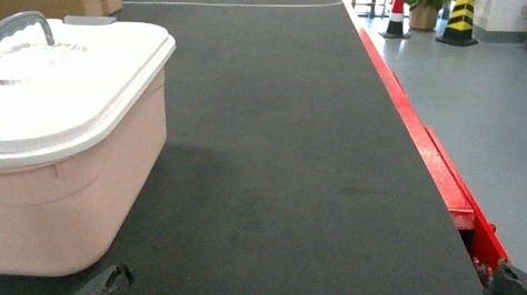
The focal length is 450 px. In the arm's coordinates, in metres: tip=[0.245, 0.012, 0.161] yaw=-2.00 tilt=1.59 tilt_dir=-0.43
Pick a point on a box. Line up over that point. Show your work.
Box: pixel (26, 191)
Going straight down, the gripper lands: below the picture
Gap right in the picture ≈ -0.189 m
Gap up in the picture ≈ 0.202 m
Picture right, in the arm's axes = (cos(yaw), sin(yaw)) = (cos(-2.00), sin(-2.00)) = (-0.416, -0.909)
Picture up, in the arm's axes = (-sin(yaw), cos(yaw)) = (0.909, -0.416)
Move = gap right * picture right + gap up * picture up = -0.189 * (-0.416, -0.909) + 0.202 * (0.909, -0.416) = (0.262, 0.088) m
Goal = tip + move = (0.245, 0.012) + (0.262, 0.088) = (0.507, 0.100) m
Distance to move = sqrt(0.262^2 + 0.088^2) = 0.276 m
Lined up to begin with (within 0.02 m)? 0.276 >= 0.02, so no
